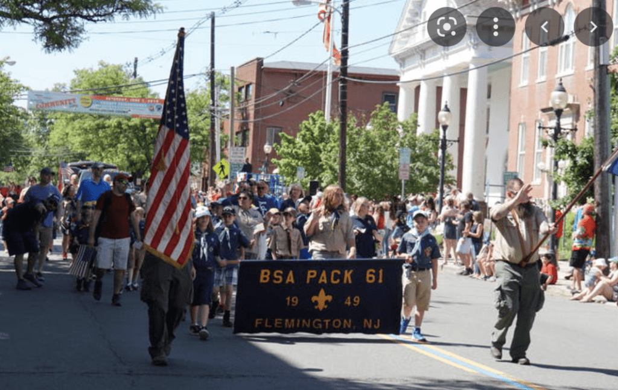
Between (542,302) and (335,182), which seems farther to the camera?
(335,182)

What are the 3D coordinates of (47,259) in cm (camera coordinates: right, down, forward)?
(-594, 147, 2516)

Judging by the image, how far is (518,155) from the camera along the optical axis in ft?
135

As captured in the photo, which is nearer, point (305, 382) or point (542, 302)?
point (305, 382)

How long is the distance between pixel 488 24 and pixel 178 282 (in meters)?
37.8

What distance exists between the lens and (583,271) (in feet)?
74.4

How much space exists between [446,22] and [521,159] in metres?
10.2

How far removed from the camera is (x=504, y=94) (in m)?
49.3

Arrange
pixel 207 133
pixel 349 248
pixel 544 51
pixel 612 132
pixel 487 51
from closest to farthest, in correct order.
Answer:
1. pixel 349 248
2. pixel 612 132
3. pixel 544 51
4. pixel 487 51
5. pixel 207 133

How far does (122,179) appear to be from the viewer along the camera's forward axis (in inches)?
609

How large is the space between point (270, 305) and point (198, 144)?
67114mm

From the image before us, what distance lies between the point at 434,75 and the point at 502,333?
40936mm

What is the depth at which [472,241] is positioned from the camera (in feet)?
87.3

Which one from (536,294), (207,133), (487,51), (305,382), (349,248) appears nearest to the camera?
(305,382)

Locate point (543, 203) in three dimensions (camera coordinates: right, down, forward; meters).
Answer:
(8.05, 0.28, 38.00)

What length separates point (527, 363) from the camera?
37.1 ft

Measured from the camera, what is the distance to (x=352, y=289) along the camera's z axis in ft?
43.6

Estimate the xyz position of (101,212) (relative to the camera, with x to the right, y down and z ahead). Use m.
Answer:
(-2.94, 0.24, 15.66)

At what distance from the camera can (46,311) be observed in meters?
14.6

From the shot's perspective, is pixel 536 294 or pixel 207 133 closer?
pixel 536 294

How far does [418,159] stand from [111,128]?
39.8 metres

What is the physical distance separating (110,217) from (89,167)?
1860 inches

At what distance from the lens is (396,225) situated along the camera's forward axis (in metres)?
17.0
